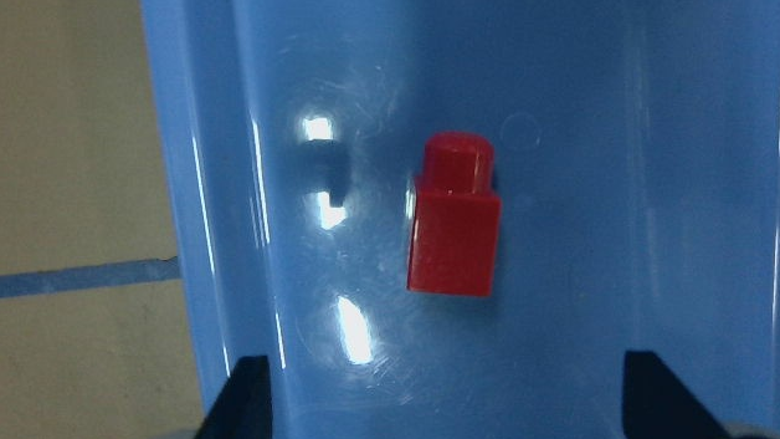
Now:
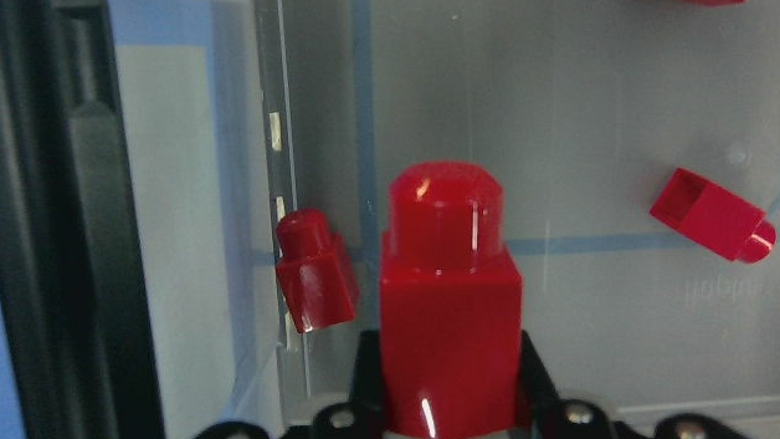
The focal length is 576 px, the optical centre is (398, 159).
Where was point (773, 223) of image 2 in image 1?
out of view
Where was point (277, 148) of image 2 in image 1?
out of view
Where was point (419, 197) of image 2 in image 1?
moved
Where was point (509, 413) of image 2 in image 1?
on the gripper
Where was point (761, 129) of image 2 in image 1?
out of view
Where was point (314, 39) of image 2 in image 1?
out of view
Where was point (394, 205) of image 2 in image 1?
moved
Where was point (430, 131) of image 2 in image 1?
out of view
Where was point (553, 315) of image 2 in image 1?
out of view
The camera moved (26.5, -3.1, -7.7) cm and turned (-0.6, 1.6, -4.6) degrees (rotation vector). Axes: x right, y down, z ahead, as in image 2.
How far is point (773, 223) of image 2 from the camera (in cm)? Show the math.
Same point in image 1: out of view, so can't triangulate
Depth by eye ~ 33.2 cm
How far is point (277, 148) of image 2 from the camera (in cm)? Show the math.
Same point in image 1: out of view, so can't triangulate
Depth by eye ~ 31.2 cm
